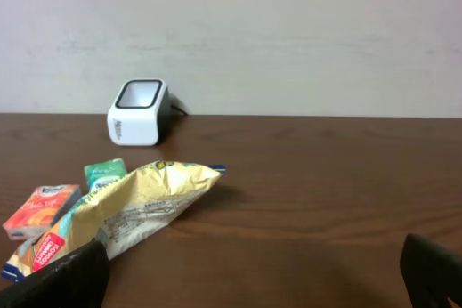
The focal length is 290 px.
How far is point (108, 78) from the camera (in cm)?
60.1
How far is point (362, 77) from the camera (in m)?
0.558
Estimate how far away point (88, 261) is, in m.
0.083
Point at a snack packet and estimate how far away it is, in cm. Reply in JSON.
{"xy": [117, 214], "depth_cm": 27.9}
